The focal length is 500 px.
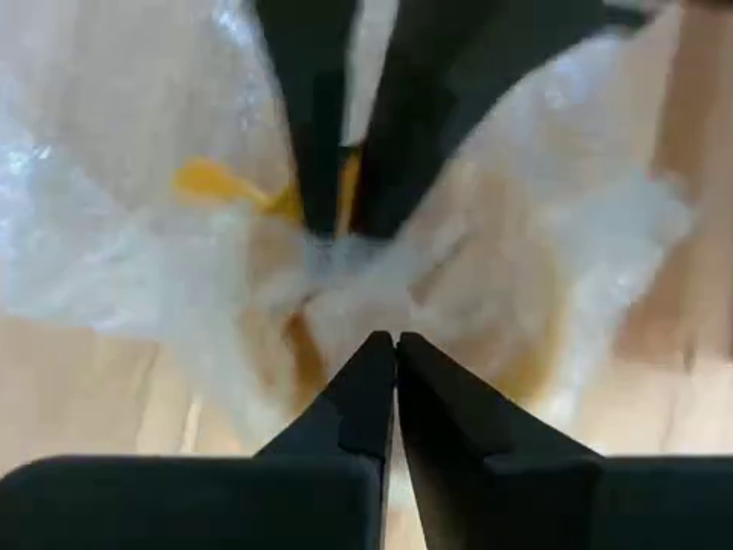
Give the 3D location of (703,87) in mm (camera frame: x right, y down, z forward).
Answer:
(173, -96, 254)

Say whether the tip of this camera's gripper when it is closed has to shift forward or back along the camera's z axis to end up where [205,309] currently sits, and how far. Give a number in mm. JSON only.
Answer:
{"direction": "forward", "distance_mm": 108}

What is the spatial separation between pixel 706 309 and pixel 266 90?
0.804ft

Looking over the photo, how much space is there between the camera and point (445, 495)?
72mm

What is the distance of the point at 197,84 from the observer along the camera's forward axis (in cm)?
21.6

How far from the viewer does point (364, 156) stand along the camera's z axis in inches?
4.74

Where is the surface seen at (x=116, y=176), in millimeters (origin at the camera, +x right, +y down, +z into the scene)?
(-107, -42, 211)

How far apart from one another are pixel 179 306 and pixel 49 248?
59mm

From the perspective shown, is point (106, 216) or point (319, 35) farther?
point (106, 216)

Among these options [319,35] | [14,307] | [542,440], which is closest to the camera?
[542,440]

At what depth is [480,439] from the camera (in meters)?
0.062

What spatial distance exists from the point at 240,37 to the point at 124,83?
2.12 inches

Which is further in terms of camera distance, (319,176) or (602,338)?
(602,338)

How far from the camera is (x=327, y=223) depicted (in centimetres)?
13.1

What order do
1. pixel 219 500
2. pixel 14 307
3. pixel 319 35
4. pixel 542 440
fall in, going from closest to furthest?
pixel 219 500
pixel 542 440
pixel 319 35
pixel 14 307

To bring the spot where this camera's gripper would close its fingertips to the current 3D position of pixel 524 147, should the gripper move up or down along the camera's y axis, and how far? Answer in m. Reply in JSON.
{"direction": "up", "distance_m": 0.080}

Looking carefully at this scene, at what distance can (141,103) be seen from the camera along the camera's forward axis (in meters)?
0.212

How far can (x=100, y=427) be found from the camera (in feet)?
0.696

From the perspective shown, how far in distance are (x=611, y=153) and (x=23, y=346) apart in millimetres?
285

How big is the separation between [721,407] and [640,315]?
6.9 cm

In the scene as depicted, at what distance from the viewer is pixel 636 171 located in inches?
9.79

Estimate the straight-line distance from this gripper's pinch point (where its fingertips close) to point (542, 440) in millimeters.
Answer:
49

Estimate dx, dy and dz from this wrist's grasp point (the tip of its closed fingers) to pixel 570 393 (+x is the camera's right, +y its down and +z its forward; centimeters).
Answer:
(9.2, 4.0, 13.7)

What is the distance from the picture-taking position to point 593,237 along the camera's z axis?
24.4 centimetres

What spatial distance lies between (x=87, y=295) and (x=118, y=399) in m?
0.047

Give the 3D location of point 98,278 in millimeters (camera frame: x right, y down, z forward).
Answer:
(-115, 2, 211)

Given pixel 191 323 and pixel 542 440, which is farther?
pixel 191 323
